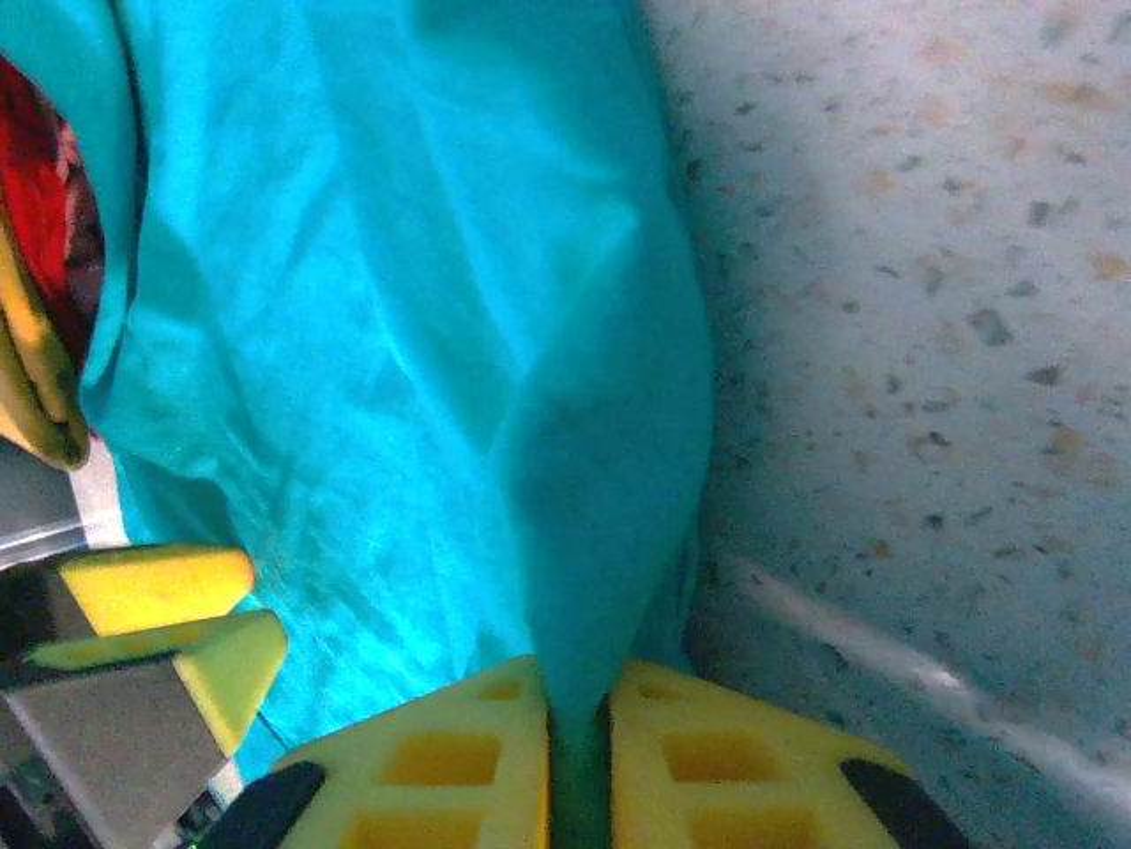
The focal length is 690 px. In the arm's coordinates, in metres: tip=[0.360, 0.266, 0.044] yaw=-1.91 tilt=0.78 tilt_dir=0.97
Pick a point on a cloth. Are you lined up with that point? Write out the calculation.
Cloth: at (398, 361)
Spot straight below the gripper: (674, 624)
Error right in the image ≈ -0.074 m
Error up in the image ≈ 0.033 m
Image right, in the arm's axes = (cos(yaw), sin(yaw)) = (cos(-1.91), sin(-1.91)) = (-0.333, -0.943)
Image up, in the arm's axes = (-sin(yaw), cos(yaw)) = (0.943, -0.333)
Move = error right × image right + error up × image up = -0.074 × (-0.333, -0.943) + 0.033 × (0.943, -0.333) = (0.056, 0.059) m
Goal = tip + move = (0.360, 0.266) + (0.056, 0.059) = (0.416, 0.325) m
Distance to move = √(0.056² + 0.059²) = 0.081 m
Lined up (within 0.02 m)? 0.081 ≥ 0.02, so no
